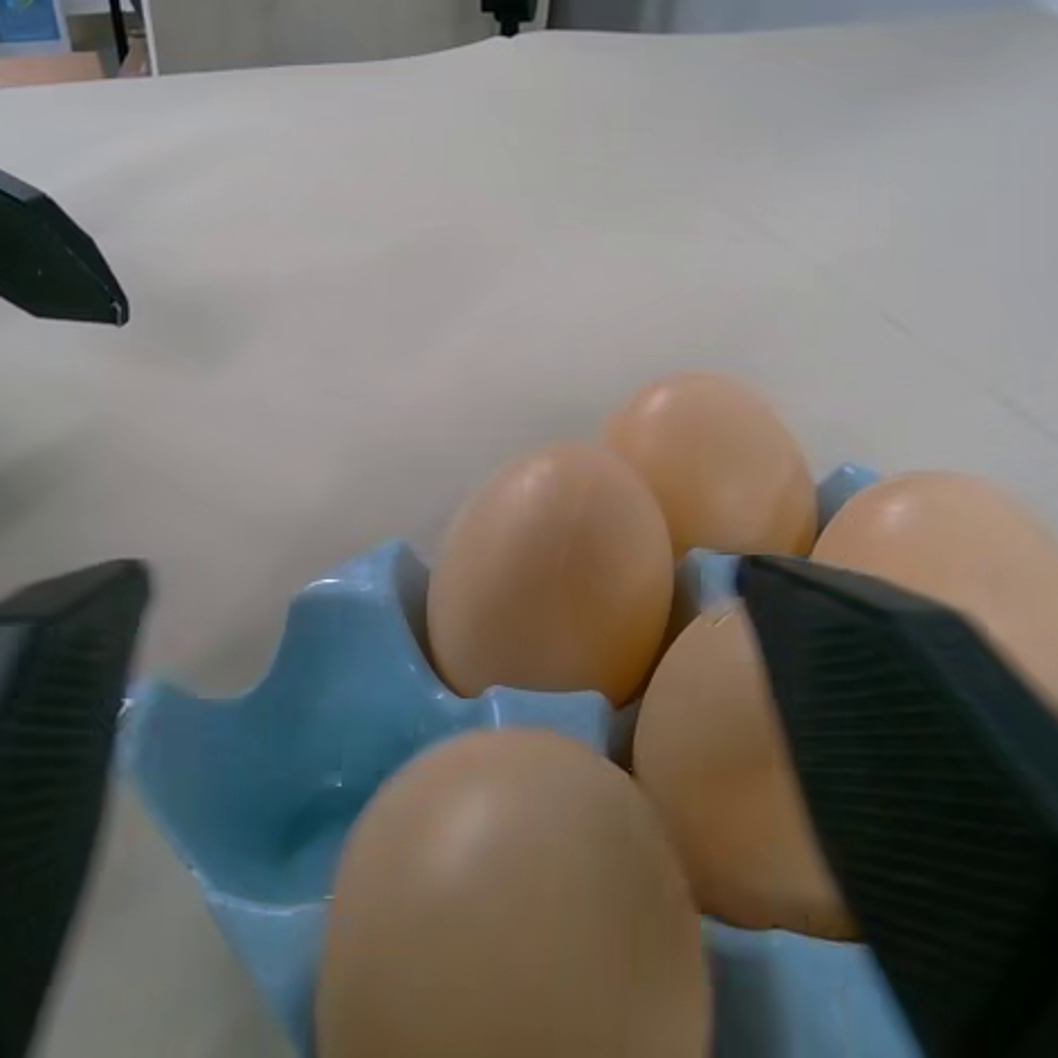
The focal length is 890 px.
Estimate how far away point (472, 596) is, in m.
0.143
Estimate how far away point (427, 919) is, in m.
0.090
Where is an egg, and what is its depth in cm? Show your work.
Position in the image: (551, 587)
Edges: (544, 691), (558, 446)
Size in the image = sqrt((558 - 544)^2 + (691 - 446)^2) = 245 px
Physical size ≈ 4.0 cm
Depth = focal length * physical size / size in the image = 890 * 4.0 / 245 = 14.5 cm
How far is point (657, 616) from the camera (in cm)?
14.3
